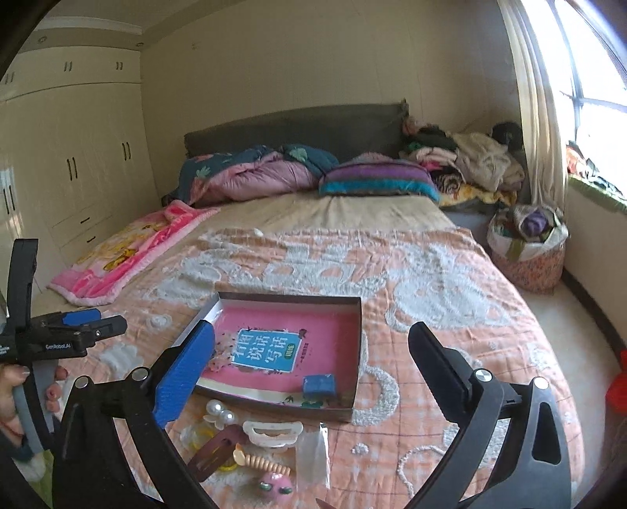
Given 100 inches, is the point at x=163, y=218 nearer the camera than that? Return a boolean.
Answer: true
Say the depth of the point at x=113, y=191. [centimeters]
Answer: 183 centimeters
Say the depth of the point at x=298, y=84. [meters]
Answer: 1.81 meters
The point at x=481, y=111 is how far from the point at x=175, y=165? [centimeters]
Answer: 328 centimeters
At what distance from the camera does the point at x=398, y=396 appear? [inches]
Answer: 11 inches
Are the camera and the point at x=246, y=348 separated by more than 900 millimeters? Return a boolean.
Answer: false
